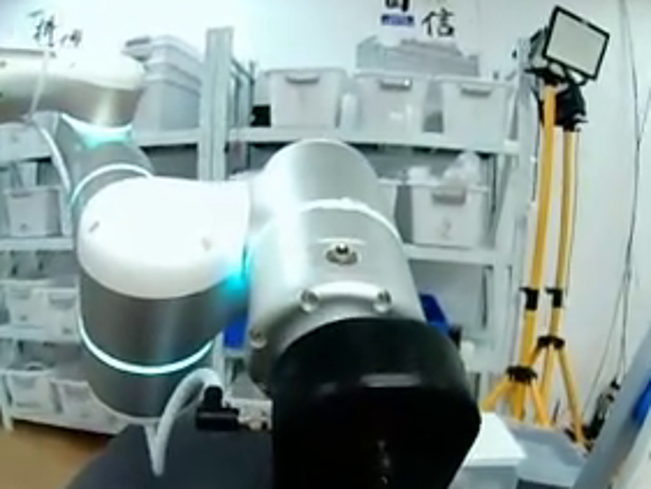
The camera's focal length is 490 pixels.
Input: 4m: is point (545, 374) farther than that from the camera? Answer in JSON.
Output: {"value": false}
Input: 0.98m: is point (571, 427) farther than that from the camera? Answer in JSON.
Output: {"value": true}
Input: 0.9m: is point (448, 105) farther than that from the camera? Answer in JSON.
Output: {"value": true}
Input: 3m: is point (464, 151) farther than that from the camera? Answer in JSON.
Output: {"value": false}
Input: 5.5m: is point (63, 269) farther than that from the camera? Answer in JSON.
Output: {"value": false}
